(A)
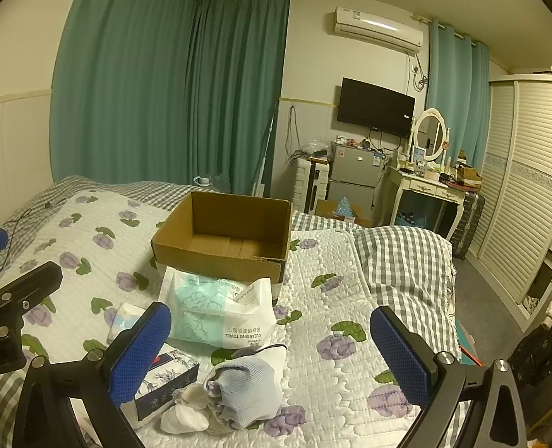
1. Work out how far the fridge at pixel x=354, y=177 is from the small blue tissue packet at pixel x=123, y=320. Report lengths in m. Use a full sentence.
The fridge at pixel x=354, y=177 and the small blue tissue packet at pixel x=123, y=320 sit about 1.875 meters from each other.
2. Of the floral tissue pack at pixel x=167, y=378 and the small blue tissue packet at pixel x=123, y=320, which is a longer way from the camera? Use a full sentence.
Between the floral tissue pack at pixel x=167, y=378 and the small blue tissue packet at pixel x=123, y=320, the greater distance from the camera belongs to the small blue tissue packet.
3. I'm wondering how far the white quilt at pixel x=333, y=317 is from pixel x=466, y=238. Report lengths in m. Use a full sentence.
A straight line from pixel x=466, y=238 to the white quilt at pixel x=333, y=317 would be 2.339 meters long.
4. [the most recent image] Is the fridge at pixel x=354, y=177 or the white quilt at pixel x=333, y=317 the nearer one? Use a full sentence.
Of the fridge at pixel x=354, y=177 and the white quilt at pixel x=333, y=317, the shallower in depth is the white quilt.
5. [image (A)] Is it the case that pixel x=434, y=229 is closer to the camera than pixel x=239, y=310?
no
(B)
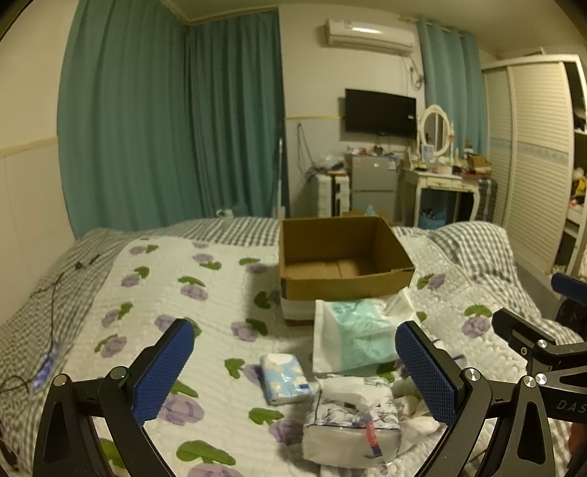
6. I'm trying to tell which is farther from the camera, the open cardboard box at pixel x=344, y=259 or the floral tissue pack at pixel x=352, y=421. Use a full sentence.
Comparing the floral tissue pack at pixel x=352, y=421 and the open cardboard box at pixel x=344, y=259, the more distant object is the open cardboard box.
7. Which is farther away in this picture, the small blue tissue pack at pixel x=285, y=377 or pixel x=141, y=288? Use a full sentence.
Of the two, the small blue tissue pack at pixel x=285, y=377 and pixel x=141, y=288, the farther is pixel x=141, y=288.
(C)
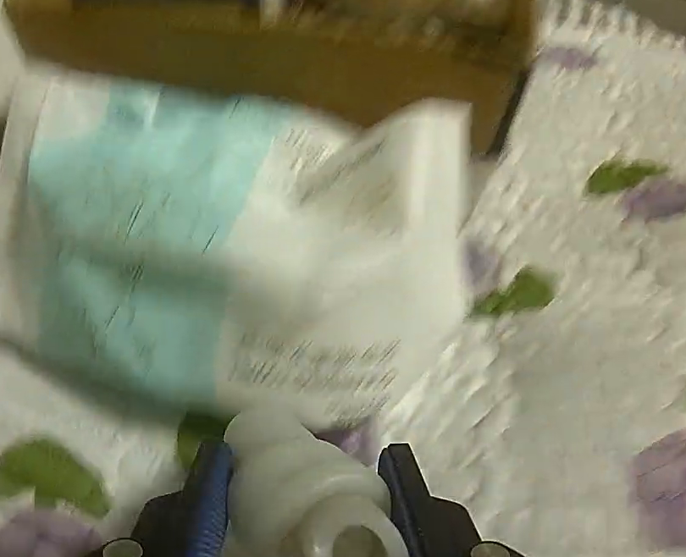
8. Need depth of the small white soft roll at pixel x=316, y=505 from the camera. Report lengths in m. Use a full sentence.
The z-distance from the camera to the small white soft roll at pixel x=316, y=505 is 0.088 meters.
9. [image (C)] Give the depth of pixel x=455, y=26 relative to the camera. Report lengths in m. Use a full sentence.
The estimated depth of pixel x=455, y=26 from the camera is 0.235 meters.
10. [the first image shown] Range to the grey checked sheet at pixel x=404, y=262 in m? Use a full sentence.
Measured from the camera, the grey checked sheet at pixel x=404, y=262 is 0.405 meters away.
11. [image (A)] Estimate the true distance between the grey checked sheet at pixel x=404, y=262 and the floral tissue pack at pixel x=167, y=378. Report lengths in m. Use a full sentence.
A straight line from the grey checked sheet at pixel x=404, y=262 to the floral tissue pack at pixel x=167, y=378 would be 0.426 meters long.
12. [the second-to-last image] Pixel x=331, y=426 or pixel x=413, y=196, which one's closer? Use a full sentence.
Of pixel x=413, y=196 and pixel x=331, y=426, the one in front from the camera's view is pixel x=331, y=426.
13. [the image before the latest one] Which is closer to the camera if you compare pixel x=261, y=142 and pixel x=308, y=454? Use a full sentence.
Comparing pixel x=261, y=142 with pixel x=308, y=454, the nearer to the camera is pixel x=308, y=454.
